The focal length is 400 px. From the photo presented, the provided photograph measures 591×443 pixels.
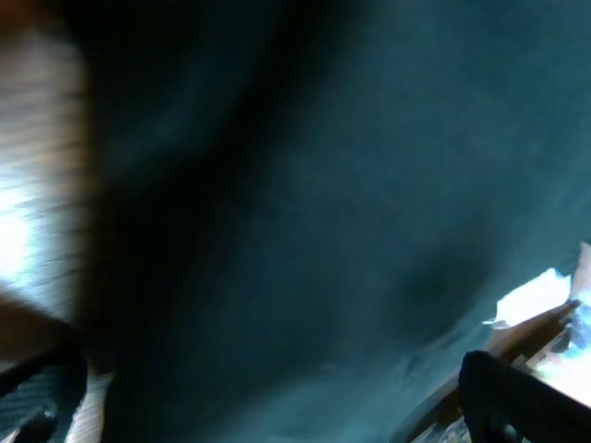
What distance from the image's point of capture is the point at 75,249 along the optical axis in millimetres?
79

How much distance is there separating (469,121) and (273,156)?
0.218 feet

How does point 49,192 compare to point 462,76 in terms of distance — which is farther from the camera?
point 462,76

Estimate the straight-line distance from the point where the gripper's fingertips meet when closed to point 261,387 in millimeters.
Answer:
45

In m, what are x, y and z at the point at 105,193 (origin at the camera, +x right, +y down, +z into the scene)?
(-0.037, -0.005, 0.076)

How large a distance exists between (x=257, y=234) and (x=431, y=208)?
6.5 cm

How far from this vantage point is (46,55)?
58 mm

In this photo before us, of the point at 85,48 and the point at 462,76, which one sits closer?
the point at 85,48

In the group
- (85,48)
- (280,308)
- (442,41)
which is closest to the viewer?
(85,48)

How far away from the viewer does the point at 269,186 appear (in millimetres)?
93

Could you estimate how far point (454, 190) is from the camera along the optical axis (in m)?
0.14

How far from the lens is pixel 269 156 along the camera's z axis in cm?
8.9

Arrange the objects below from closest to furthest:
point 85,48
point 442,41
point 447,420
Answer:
1. point 85,48
2. point 442,41
3. point 447,420

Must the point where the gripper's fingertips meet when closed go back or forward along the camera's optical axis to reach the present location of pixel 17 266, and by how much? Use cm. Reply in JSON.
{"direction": "back", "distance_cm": 2.1}

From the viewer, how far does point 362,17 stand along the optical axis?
0.271ft

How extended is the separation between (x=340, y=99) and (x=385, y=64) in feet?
0.04

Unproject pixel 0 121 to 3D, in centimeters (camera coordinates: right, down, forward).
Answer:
(-4.6, -1.6, 5.9)

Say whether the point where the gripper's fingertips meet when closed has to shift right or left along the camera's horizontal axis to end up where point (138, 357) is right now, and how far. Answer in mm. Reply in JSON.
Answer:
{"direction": "left", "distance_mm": 36}

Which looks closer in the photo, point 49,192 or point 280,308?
point 49,192

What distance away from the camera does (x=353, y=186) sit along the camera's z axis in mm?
109

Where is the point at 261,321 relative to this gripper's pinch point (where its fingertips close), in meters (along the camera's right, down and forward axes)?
(-0.004, -0.005, 0.021)

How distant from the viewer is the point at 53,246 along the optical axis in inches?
2.99

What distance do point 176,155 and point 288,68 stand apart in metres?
0.03

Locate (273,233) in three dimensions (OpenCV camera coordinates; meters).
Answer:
(-0.006, 0.003, 0.102)

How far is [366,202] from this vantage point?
0.377 feet

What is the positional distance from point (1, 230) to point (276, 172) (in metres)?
0.06
